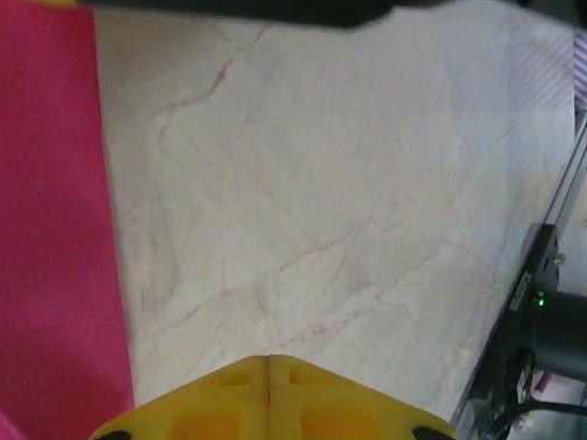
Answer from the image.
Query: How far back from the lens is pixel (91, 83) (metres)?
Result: 0.088 meters
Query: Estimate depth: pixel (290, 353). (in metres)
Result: 0.149 meters
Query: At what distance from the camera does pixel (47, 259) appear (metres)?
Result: 0.085 meters
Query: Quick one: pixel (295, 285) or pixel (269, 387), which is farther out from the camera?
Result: pixel (295, 285)
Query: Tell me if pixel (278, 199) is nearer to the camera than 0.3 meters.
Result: yes
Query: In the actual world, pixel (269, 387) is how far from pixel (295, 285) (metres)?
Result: 0.072 meters
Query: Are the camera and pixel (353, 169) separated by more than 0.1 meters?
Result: yes
